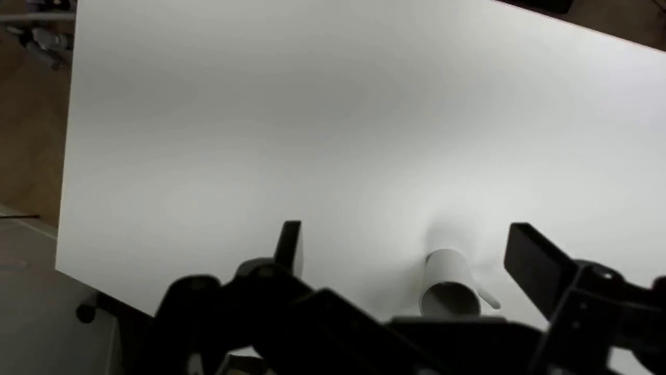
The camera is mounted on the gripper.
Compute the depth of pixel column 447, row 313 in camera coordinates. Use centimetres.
It's about 56.8 centimetres away.
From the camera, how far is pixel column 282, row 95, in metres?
About 0.640 metres from the camera.
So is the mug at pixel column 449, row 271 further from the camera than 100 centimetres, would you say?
nope
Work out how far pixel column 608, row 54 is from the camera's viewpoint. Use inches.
Roughly 20.4 inches from the viewpoint.
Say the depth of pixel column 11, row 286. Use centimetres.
Close to 157.3 centimetres.
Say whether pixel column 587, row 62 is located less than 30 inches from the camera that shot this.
yep
